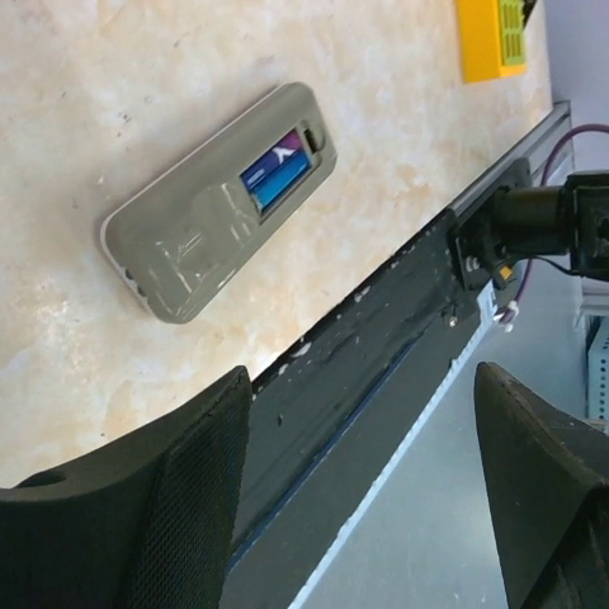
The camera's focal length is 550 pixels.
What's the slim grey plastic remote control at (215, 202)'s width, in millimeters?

about 49 mm

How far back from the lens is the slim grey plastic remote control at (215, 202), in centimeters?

about 22 cm

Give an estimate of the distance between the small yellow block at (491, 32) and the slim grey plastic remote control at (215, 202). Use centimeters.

about 32 cm

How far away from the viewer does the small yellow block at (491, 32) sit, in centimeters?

about 43 cm

